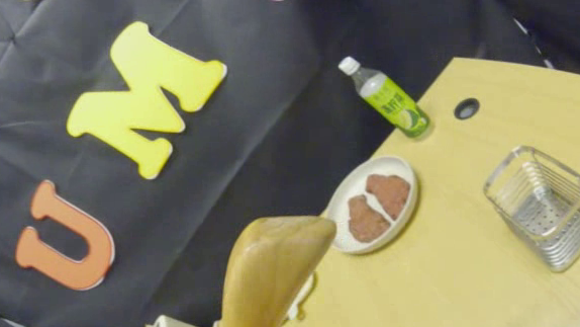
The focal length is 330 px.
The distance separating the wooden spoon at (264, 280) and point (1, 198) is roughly 0.970 m.
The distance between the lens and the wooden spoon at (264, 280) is 0.089 m.
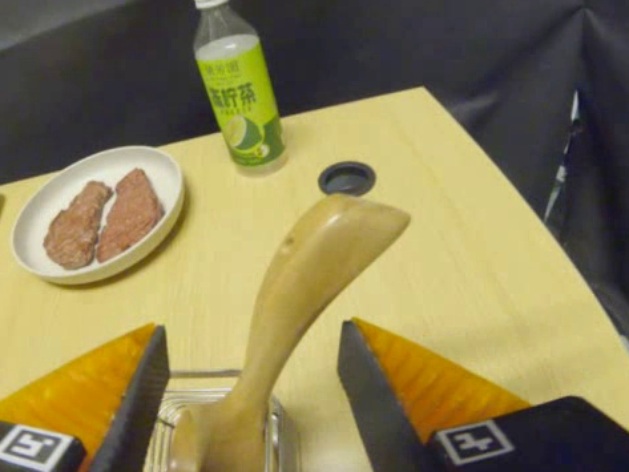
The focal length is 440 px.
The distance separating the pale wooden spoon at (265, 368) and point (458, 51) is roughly 0.658 m.
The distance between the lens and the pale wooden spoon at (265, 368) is 0.135 m.
